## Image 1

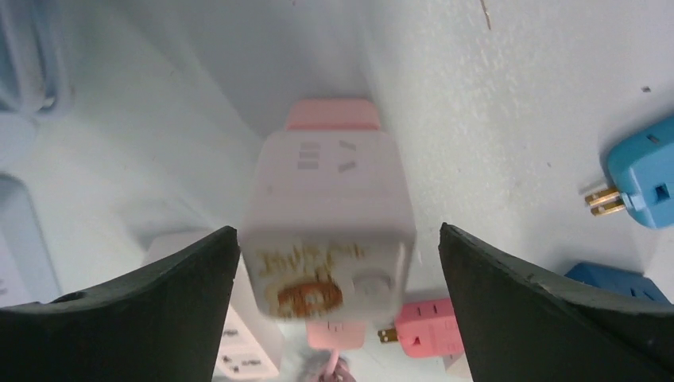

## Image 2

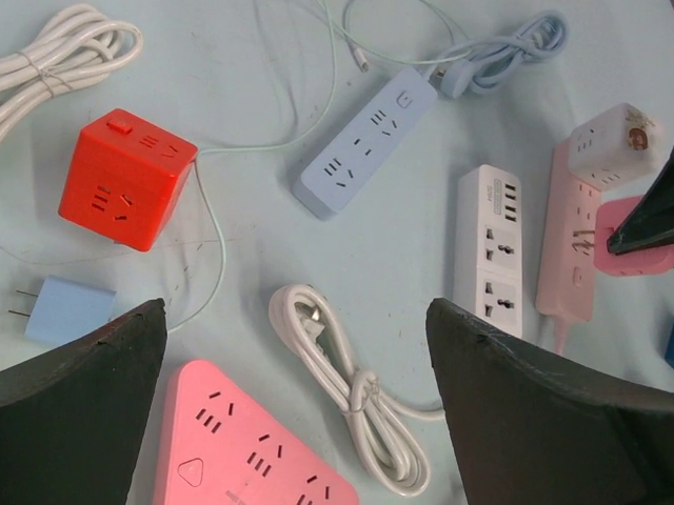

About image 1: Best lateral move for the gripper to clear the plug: left.
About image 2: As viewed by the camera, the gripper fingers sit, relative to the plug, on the right.
